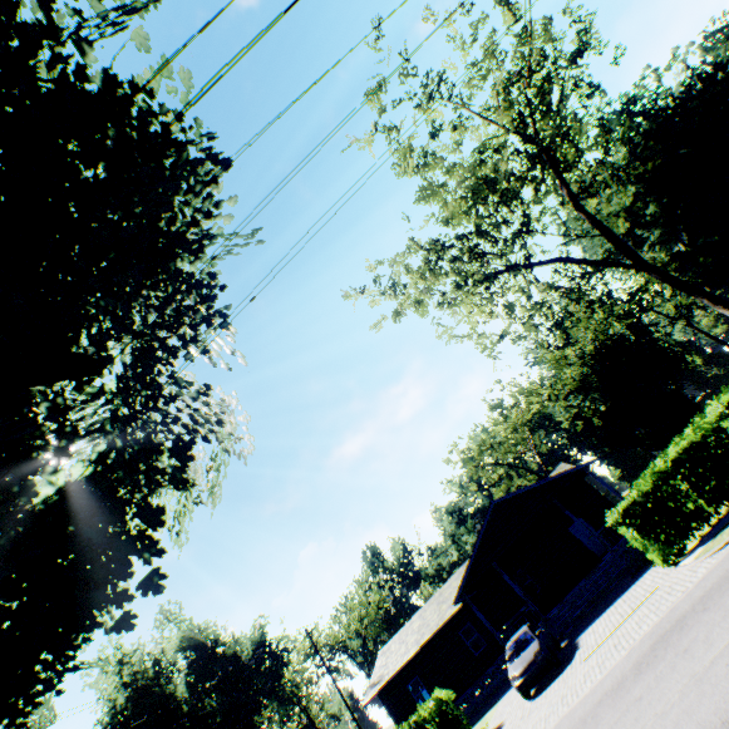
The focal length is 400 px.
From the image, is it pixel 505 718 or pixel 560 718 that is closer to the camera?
pixel 560 718

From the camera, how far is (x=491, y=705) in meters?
21.8

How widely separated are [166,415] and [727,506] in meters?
17.5

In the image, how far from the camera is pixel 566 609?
2031 centimetres

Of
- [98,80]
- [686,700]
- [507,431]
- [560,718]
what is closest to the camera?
[686,700]

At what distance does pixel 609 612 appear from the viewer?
16148 millimetres

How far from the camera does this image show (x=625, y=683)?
8.75 metres

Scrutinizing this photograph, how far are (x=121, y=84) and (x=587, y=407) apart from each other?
5816 cm

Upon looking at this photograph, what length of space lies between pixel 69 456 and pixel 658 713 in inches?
505

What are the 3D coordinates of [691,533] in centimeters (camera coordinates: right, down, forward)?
(1070, 555, 1333)

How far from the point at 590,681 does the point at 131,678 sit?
7033 centimetres

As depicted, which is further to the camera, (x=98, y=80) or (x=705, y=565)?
(x=705, y=565)

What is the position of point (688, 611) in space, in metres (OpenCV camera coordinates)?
(7.27, 5.56, 9.14)

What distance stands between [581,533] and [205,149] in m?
29.0

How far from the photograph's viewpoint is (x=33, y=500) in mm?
9004

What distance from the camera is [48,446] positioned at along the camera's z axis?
945cm

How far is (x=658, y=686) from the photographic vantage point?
736cm

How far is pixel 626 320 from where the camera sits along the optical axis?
206ft

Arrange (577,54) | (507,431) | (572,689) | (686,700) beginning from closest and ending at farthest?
(686,700) < (572,689) < (577,54) < (507,431)

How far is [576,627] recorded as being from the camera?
19543 mm

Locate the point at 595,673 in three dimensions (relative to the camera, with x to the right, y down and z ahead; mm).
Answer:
(6256, 8380, 10967)

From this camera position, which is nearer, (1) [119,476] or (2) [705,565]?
(1) [119,476]

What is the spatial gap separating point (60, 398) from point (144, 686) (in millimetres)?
68092
